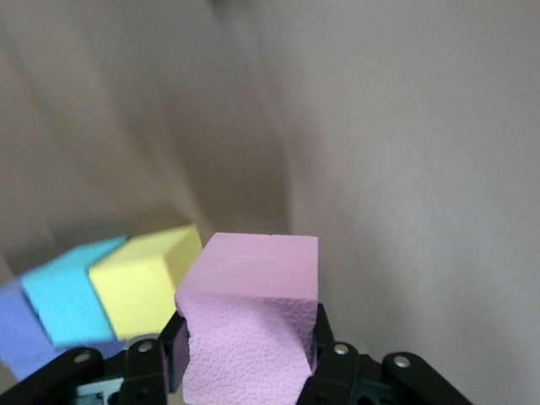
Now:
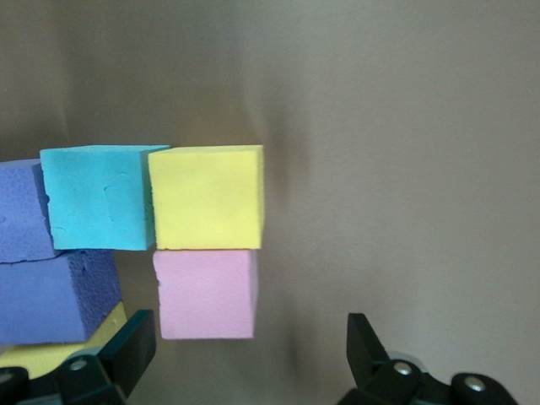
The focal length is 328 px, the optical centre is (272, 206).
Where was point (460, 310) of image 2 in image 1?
[425, 326]
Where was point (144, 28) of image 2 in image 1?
[77, 151]
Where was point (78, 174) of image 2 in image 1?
[47, 288]
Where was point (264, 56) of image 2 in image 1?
[171, 146]
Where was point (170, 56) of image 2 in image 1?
[102, 166]
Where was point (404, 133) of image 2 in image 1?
[313, 179]
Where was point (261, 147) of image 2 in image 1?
[191, 222]
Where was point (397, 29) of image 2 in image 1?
[275, 90]
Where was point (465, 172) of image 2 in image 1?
[386, 200]
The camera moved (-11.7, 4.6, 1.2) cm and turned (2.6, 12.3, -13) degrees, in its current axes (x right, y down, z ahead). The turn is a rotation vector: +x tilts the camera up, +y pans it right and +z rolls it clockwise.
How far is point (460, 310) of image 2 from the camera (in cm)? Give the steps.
In image 1: (425, 326)
Lens distortion: small
With the camera's turn undone = (425, 326) rotated by (-2.6, -12.3, 13) degrees = (318, 357)
Shift in x = 318 − 460 = -142 px
Pixels from centre = 318 − 272 = 46 px
Depth = (focal length × move right − pixels from centre × move ahead) / shift = (328 × (-11.7) − 46 × 1.2) / (-142) = (-3837.6 − 55.2) / (-142) = -3892.8 / (-142) = 27.4 cm
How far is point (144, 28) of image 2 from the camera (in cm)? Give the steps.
In image 1: (77, 151)
Lens distortion: small
With the camera's turn undone = (77, 151) rotated by (-2.6, -12.3, 13) degrees = (-11, 100)
Shift in x = -11 − 144 = -155 px
Pixels from centre = -11 − 272 = -283 px
Depth = (focal length × move right − pixels from centre × move ahead) / shift = (328 × (-11.7) − (-283) × 1.2) / (-155) = (-3837.6 − (-339.6)) / (-155) = -3498 / (-155) = 22.6 cm
